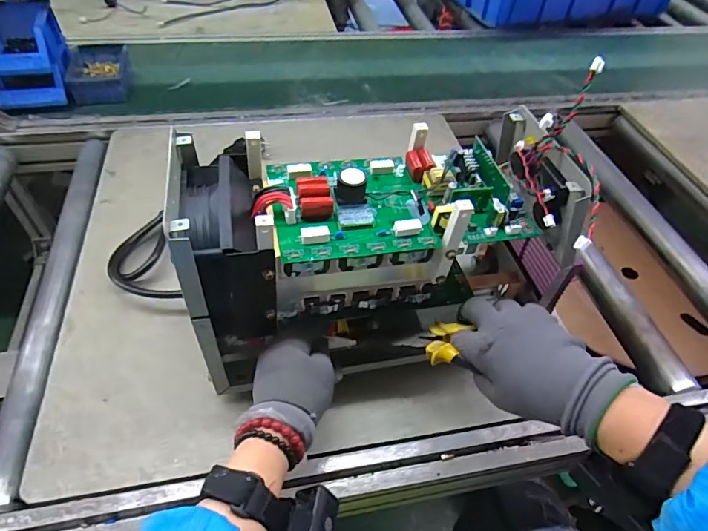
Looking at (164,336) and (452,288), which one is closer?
(452,288)

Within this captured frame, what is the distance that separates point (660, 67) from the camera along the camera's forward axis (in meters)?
1.154

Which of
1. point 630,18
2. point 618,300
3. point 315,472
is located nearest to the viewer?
point 315,472

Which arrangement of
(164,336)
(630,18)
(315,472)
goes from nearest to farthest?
(315,472) → (164,336) → (630,18)

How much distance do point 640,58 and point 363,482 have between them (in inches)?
49.09

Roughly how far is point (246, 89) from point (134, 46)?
0.277 meters

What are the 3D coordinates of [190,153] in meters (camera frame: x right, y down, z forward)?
(-0.148, -0.102, 0.412)

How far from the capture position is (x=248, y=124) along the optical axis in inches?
31.83

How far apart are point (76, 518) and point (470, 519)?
464mm

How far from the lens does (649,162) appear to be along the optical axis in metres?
0.914

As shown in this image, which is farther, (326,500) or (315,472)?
(315,472)

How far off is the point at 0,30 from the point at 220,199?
705 millimetres

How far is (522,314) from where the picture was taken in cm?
41.5

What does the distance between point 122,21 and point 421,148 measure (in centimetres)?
94.8

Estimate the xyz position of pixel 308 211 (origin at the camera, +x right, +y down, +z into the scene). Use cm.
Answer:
(-3.9, -4.6, 38.7)

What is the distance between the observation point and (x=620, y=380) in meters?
0.344

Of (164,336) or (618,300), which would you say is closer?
(164,336)

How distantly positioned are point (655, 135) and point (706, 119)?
132 mm

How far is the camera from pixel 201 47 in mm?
984

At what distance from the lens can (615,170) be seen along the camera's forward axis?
826mm

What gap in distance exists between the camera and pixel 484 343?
387mm

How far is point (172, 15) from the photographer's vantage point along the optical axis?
3.509 ft

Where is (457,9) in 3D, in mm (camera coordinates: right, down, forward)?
(290, -718, 1275)
